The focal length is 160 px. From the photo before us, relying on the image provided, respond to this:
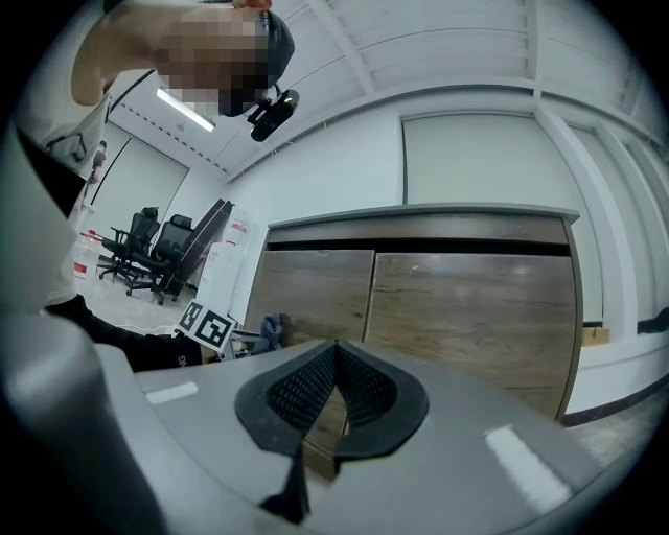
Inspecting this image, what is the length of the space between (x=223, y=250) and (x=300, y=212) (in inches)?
34.82

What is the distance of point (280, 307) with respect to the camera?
37.8 cm

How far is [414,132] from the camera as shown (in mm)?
1199

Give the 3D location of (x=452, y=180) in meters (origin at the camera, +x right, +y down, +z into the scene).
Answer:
(0.812, -0.595, 0.917)

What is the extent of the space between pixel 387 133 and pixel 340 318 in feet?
5.26

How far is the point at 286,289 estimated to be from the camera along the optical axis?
0.38 m

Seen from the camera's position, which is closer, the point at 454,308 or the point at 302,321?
the point at 454,308

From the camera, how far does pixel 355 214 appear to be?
336 millimetres

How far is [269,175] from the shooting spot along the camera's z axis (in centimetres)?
200.5

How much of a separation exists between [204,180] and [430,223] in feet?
14.24

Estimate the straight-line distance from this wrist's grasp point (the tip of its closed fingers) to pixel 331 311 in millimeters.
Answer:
205

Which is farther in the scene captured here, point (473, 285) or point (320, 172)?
point (320, 172)

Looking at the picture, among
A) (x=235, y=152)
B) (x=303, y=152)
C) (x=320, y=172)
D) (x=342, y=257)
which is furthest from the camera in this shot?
(x=235, y=152)

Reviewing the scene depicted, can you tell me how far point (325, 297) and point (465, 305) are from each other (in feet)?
0.83

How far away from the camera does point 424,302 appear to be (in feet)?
0.74

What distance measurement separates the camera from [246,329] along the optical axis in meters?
0.42

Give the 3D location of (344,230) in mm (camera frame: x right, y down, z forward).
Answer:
(11, -72, 348)

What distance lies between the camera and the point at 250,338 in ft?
0.96

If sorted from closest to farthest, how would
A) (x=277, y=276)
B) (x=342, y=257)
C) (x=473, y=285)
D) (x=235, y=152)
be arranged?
(x=473, y=285)
(x=342, y=257)
(x=277, y=276)
(x=235, y=152)

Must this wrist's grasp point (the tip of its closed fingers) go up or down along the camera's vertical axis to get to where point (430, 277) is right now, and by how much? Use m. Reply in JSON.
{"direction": "up", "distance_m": 0.029}

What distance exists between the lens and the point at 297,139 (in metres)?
1.99

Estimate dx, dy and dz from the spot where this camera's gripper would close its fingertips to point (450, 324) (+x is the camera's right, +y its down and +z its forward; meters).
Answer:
(0.172, 0.040, 0.092)

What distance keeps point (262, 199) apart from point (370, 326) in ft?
6.90

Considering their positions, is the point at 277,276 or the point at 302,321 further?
the point at 277,276

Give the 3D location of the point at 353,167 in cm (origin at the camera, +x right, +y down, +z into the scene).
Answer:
(11.9, -79.4, 119.8)

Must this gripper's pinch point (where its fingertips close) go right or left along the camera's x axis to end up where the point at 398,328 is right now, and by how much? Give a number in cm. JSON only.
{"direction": "right", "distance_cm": 10.3}

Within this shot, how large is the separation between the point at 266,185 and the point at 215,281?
4.622ft
